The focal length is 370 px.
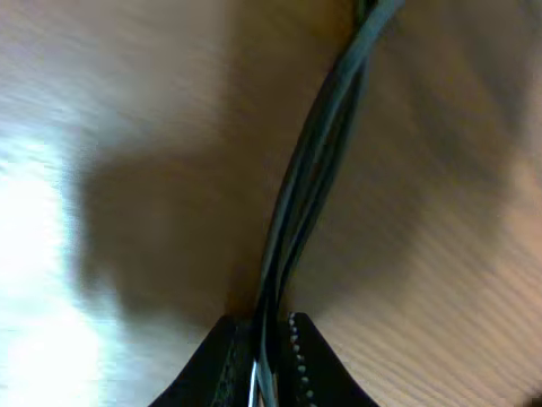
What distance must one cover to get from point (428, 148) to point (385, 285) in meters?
0.038

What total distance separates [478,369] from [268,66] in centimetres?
12.1

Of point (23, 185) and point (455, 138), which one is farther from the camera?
point (455, 138)

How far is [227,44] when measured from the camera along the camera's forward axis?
72mm

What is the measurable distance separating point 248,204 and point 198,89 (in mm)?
27

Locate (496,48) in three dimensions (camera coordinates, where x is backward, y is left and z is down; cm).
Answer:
(-8.7, -5.3, -3.7)

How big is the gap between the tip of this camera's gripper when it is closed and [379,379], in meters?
0.046

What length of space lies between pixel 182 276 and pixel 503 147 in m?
0.089

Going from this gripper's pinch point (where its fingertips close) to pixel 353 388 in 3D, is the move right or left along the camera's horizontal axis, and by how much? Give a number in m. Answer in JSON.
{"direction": "right", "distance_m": 0.017}

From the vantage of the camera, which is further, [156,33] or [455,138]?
[455,138]

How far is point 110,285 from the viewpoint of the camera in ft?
0.267

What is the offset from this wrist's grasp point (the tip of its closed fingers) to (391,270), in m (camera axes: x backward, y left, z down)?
(-0.006, -0.036, -0.015)

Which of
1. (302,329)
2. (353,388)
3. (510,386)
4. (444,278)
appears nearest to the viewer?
(353,388)

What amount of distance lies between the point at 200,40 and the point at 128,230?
0.137ft

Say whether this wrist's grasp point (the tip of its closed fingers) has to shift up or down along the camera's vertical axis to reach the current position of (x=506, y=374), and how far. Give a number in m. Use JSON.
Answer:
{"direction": "down", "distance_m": 0.027}

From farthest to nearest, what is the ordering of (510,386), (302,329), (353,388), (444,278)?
(510,386) > (444,278) > (302,329) > (353,388)

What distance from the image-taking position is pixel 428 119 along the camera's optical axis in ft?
0.291

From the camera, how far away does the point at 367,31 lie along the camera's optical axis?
0.253 ft

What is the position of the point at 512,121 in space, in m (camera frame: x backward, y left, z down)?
(-0.095, -0.062, -0.021)

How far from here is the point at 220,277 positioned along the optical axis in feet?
0.289

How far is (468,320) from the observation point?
0.379 feet

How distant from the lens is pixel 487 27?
85 mm

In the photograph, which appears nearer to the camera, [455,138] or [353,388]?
[353,388]

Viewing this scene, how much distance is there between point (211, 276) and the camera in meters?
0.087

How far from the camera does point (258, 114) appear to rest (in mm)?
78

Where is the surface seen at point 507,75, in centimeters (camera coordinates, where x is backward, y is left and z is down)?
(-9.0, -5.8, -3.1)

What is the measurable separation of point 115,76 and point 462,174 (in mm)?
86
